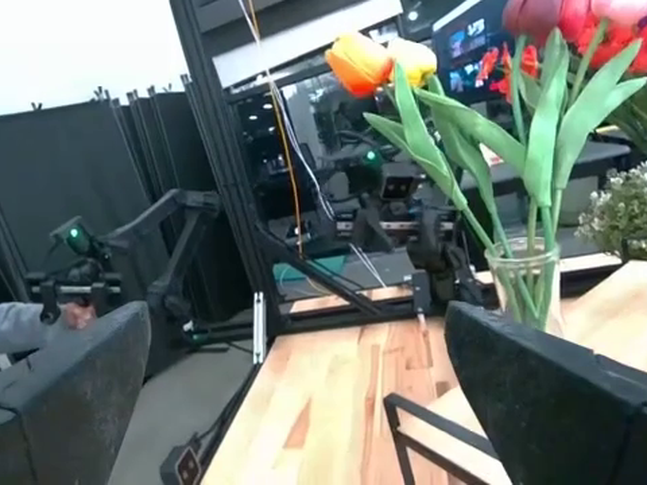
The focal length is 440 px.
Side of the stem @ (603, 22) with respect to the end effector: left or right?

Right.

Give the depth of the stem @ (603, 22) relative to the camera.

Around 270 mm.

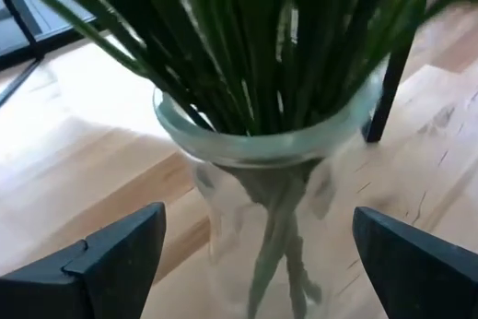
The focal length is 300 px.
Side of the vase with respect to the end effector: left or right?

Right.

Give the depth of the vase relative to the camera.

Around 169 mm.

